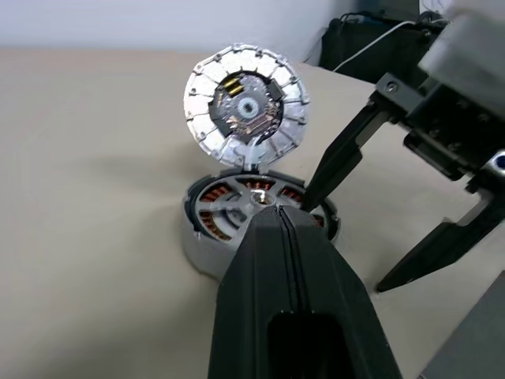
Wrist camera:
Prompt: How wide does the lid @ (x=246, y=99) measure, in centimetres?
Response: 8.2

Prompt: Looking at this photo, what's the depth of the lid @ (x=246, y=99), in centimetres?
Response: 21.4

